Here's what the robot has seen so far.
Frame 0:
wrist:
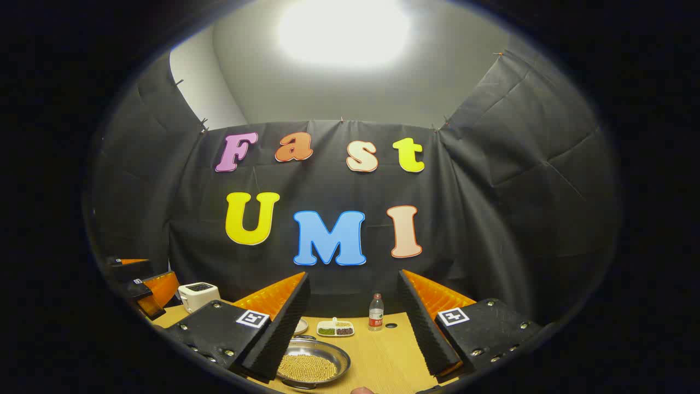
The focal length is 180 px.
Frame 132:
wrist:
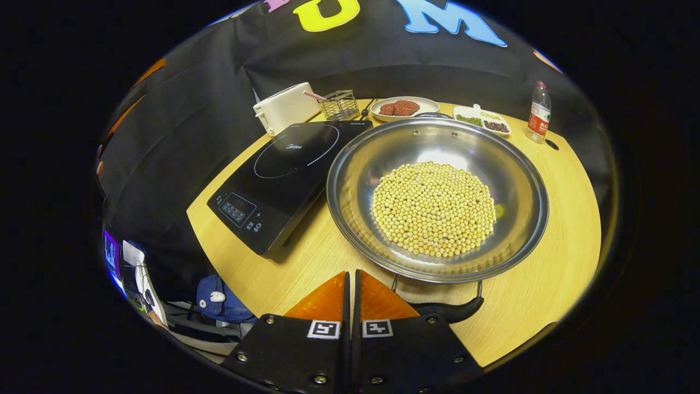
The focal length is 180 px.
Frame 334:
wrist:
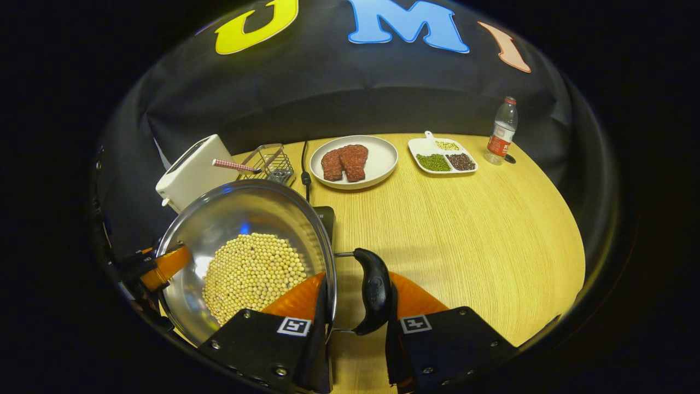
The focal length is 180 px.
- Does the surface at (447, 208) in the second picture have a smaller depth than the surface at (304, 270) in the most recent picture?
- No
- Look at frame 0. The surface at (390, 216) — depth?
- 88.1 centimetres
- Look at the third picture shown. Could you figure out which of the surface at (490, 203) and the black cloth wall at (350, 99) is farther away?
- The black cloth wall at (350, 99)
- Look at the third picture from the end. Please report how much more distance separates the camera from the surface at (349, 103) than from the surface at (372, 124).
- 108.4 centimetres
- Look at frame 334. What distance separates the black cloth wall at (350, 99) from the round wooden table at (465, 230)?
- 45.4 centimetres
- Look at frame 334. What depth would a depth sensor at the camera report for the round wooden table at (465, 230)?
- 25.4 centimetres
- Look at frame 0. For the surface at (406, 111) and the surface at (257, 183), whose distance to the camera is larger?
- The surface at (406, 111)
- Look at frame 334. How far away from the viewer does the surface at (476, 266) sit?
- 20.6 centimetres
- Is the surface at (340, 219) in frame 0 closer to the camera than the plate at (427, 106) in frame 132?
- No
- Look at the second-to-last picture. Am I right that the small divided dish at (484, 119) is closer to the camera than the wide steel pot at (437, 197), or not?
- No
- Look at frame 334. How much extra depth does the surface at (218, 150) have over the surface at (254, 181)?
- 15.1 centimetres
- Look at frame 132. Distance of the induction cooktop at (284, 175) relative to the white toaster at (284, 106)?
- 35.9 centimetres
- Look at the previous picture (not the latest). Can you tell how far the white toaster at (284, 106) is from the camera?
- 45.6 centimetres
